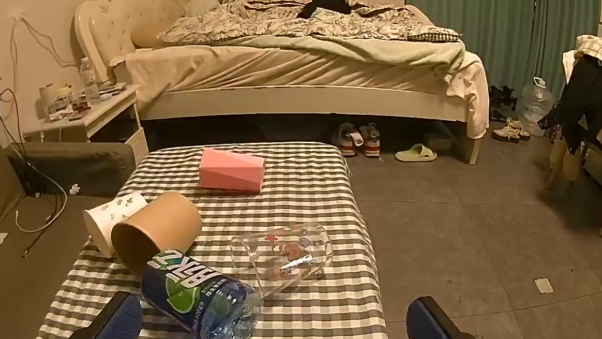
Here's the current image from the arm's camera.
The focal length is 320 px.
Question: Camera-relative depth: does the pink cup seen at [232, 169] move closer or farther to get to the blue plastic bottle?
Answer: closer

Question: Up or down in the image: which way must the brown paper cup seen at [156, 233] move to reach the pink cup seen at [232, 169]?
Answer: up

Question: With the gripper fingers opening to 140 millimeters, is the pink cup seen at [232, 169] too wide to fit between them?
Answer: no

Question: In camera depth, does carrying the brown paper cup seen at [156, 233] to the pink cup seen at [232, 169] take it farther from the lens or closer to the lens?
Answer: farther

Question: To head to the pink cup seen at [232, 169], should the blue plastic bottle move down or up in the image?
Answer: up

